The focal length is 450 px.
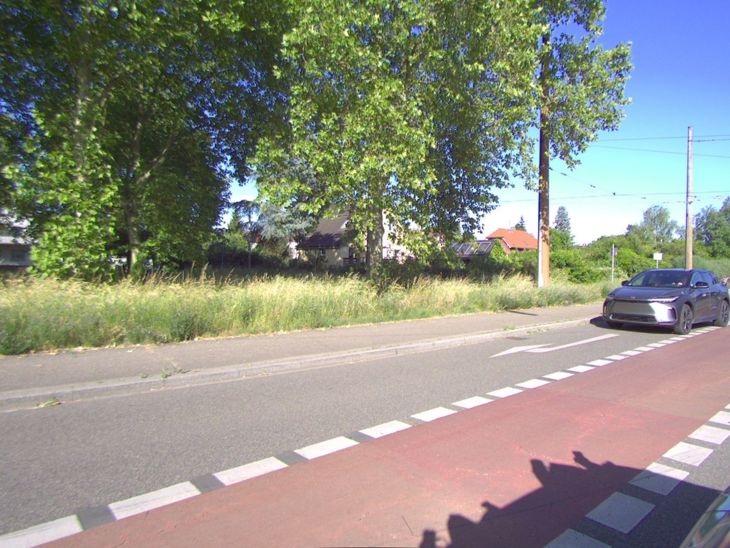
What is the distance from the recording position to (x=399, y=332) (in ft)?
31.8

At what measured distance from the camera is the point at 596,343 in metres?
9.22

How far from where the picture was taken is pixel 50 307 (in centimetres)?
747

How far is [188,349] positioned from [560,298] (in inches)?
544

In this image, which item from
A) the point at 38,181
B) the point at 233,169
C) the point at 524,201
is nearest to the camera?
the point at 38,181

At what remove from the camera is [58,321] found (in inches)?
296

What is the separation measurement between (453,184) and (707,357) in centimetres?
1171

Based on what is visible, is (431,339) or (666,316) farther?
(666,316)

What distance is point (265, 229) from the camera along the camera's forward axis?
50.1 meters

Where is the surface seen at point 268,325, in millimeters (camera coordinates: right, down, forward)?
(-2003, 1035, 9484)

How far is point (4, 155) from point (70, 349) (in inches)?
737

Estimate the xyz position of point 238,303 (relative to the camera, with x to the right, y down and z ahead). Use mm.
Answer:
(-2678, 601, 9638)

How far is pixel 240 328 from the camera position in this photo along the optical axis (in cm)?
923

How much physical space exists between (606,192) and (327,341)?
21.2 metres

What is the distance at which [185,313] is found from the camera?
8126mm

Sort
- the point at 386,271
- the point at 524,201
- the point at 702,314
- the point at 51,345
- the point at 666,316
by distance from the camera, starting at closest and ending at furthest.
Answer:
the point at 51,345 < the point at 666,316 < the point at 702,314 < the point at 386,271 < the point at 524,201

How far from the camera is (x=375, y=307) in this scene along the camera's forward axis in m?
11.7

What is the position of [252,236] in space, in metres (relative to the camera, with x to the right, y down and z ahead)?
(-13.33, -4.30, 54.07)

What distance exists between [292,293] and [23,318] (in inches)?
202

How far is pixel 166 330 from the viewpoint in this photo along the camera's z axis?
8.44 metres

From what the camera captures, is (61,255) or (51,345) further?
(61,255)

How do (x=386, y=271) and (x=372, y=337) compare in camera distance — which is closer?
(x=372, y=337)

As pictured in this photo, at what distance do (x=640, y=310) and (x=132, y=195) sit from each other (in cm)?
1995
